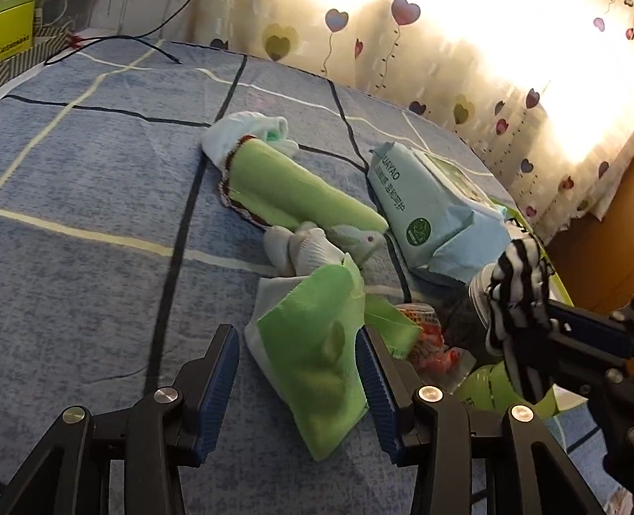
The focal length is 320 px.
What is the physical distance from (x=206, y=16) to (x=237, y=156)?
0.443 meters

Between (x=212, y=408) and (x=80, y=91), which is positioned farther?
(x=80, y=91)

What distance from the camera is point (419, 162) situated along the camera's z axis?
27.5 cm

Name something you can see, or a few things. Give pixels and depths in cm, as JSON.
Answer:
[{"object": "rolled green towel", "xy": [297, 189], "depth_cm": 19.5}, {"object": "wipes pack", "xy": [432, 210], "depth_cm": 24.6}, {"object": "bed", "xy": [36, 267], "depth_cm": 13.2}, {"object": "green cloth", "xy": [323, 361], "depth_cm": 13.0}]

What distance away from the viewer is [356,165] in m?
0.331

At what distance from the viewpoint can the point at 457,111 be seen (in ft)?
2.271

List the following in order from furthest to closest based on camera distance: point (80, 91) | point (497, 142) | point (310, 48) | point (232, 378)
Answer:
point (497, 142), point (310, 48), point (80, 91), point (232, 378)

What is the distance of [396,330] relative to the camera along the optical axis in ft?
0.549

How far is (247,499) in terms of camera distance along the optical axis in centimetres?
11.2

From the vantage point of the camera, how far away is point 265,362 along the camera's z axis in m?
0.144

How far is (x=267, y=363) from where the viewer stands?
14.2 centimetres

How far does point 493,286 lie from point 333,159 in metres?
0.233

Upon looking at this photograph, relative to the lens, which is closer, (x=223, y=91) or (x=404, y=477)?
(x=404, y=477)

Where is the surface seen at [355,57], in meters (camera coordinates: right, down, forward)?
(0.088, -0.418, 0.578)

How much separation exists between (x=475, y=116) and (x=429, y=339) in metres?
0.714

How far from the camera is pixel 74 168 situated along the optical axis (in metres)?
0.185

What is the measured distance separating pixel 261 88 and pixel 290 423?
412 mm

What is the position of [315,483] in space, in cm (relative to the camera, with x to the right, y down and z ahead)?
(0.2, 11.0, 12.8)
